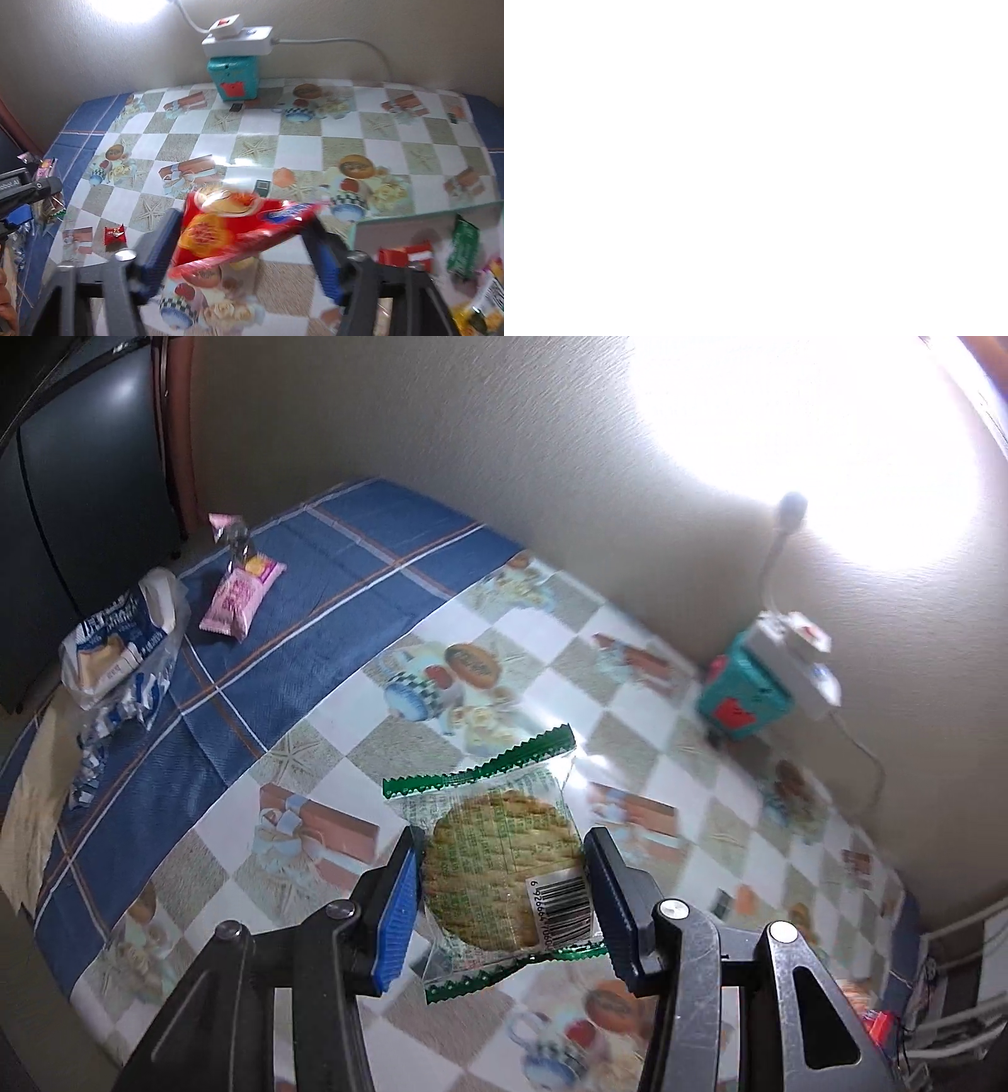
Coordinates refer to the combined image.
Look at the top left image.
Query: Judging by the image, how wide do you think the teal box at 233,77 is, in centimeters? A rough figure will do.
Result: around 8 centimeters
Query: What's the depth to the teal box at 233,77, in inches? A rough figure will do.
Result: around 14 inches
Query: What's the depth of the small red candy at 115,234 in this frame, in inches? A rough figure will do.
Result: around 11 inches
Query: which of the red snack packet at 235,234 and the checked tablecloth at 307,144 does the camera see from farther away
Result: the checked tablecloth
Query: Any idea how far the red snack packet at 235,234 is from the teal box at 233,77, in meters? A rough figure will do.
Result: around 0.31 meters
